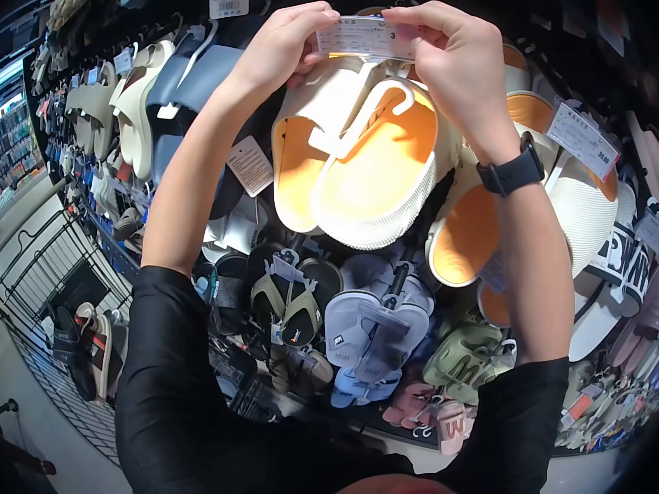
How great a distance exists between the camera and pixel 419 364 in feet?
2.412

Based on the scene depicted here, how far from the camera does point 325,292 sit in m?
0.523

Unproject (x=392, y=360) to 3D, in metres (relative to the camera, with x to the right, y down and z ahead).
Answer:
(0.145, 0.253, 0.514)

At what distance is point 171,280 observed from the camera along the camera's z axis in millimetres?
233

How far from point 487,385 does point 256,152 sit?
16.76 inches

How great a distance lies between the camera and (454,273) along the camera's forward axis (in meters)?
0.312

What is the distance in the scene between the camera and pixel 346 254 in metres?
0.504

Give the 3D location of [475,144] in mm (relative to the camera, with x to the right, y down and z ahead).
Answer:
(110, -75, 154)

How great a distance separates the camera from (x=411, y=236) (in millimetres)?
478

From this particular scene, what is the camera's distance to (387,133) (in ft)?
0.812

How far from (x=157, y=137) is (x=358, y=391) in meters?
0.826

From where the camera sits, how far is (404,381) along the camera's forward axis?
72.6cm

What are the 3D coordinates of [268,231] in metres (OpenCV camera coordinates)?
(-0.144, -0.038, 0.583)

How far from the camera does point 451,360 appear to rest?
44.3 cm

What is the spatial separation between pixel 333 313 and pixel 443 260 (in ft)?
0.849
